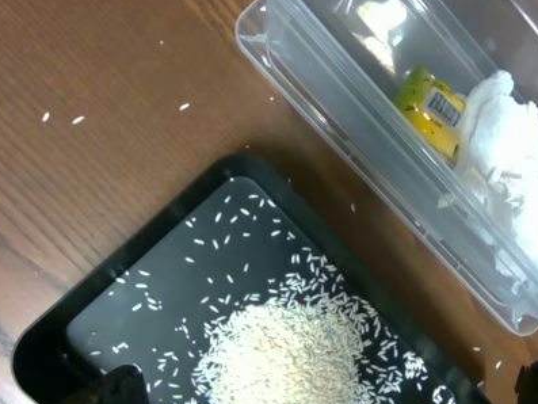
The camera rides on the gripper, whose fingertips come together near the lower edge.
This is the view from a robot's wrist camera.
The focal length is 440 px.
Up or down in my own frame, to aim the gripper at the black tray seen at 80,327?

Shift down.

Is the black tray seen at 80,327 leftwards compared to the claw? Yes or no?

Yes

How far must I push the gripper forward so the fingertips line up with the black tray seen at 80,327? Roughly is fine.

Something like 15 cm.

